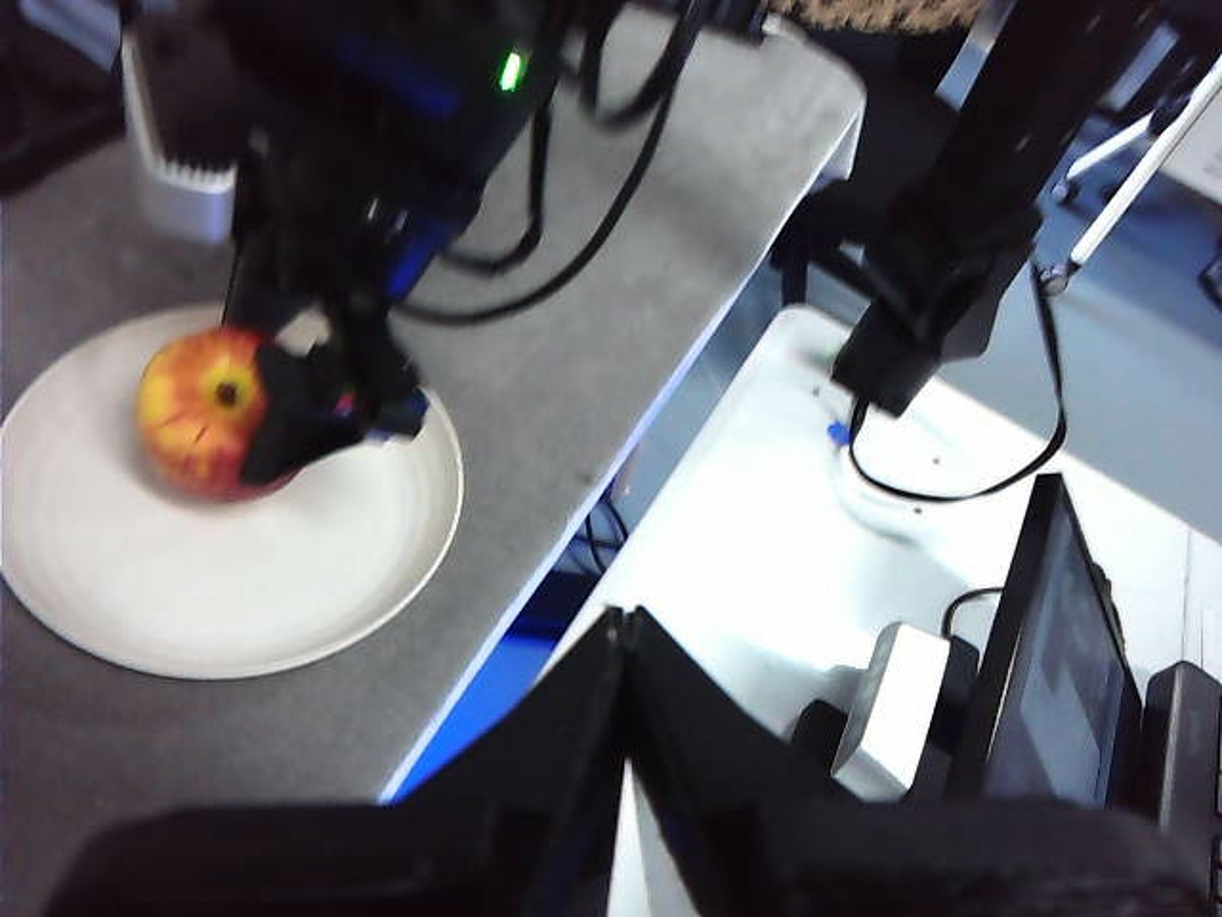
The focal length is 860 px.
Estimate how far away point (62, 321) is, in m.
0.443
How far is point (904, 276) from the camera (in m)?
0.525
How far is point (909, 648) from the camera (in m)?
0.337
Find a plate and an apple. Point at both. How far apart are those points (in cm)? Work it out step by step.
Plate: at (167, 583), depth ≈ 37.6 cm
Apple: at (201, 400), depth ≈ 37.6 cm
Gap across the image ≈ 8.1 cm
Depth gap = 37.6 - 37.6 = 0.0 cm
Straight-line distance = √(gap across the image² + depth gap²) = √(8.1² + 0.0²) = 8.1 cm
